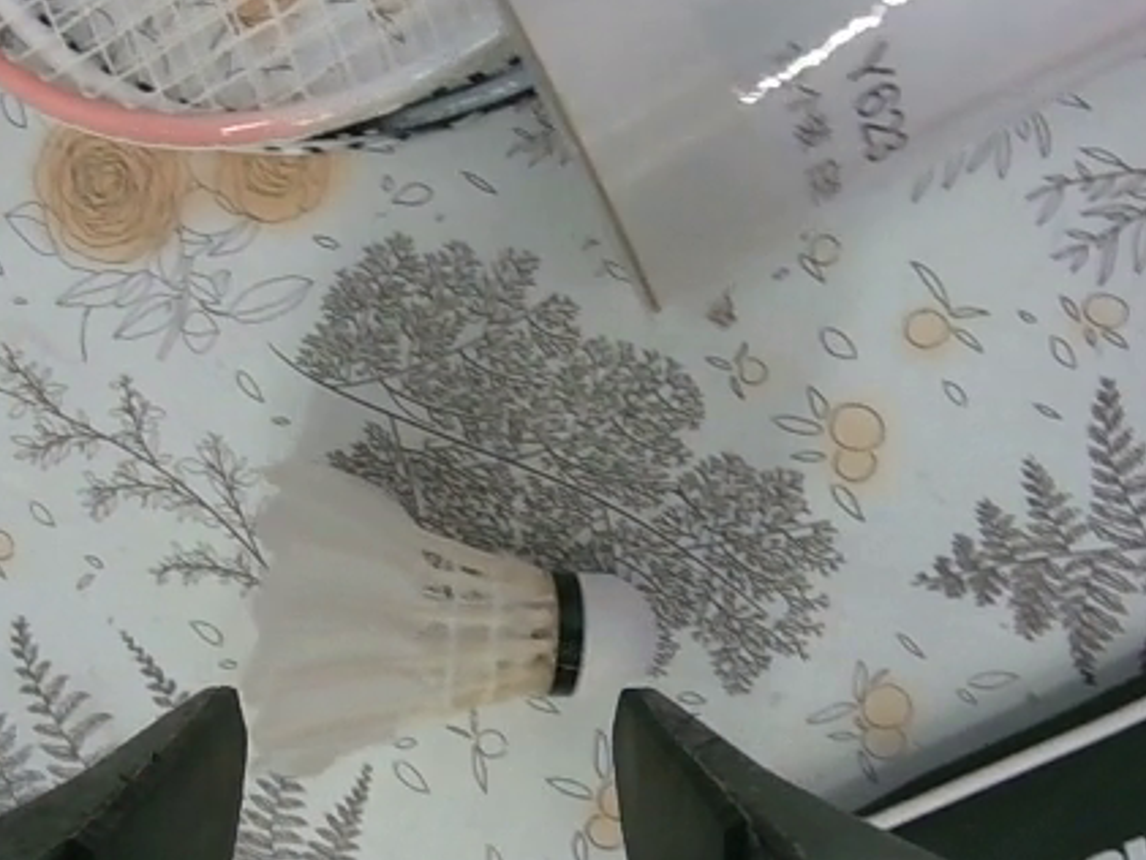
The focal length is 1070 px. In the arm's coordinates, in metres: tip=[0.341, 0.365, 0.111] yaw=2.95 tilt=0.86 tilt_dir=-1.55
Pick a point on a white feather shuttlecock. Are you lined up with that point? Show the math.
White feather shuttlecock: at (396, 627)
Where the gripper would land if it went straight down: (500, 668)
Gap right in the picture ≈ -0.022 m
Gap up in the picture ≈ 0.008 m
Picture right, in the arm's axes = (cos(yaw), sin(yaw)) = (cos(2.95), sin(2.95)) = (-0.982, 0.190)
Picture up, in the arm's axes = (-sin(yaw), cos(yaw)) = (-0.190, -0.982)
Move = gap right × picture right + gap up × picture up = -0.022 × (-0.982, 0.190) + 0.008 × (-0.190, -0.982) = (0.020, -0.012) m
Goal = tip + move = (0.341, 0.365) + (0.020, -0.012) = (0.361, 0.353) m
Length of the move = √(0.020² + (-0.012)²) = 0.023 m
Lined up (within 0.02 m)? 0.023 ≥ 0.02, so no
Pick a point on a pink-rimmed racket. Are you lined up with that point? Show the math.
Pink-rimmed racket: at (194, 34)
Where the gripper would land if it went straight down: (500, 668)
Gap right in the picture ≈ -0.073 m
Gap up in the picture ≈ 0.142 m
Picture right, in the arm's axes = (cos(yaw), sin(yaw)) = (cos(2.95), sin(2.95)) = (-0.982, 0.190)
Picture up, in the arm's axes = (-sin(yaw), cos(yaw)) = (-0.190, -0.982)
Move = gap right × picture right + gap up × picture up = -0.073 × (-0.982, 0.190) + 0.142 × (-0.190, -0.982) = (0.045, -0.153) m
Goal = tip + move = (0.341, 0.365) + (0.045, -0.153) = (0.386, 0.212) m
Length of the move = √(0.045² + (-0.153)²) = 0.159 m
Lined up (within 0.02 m)? 0.159 ≥ 0.02, so no
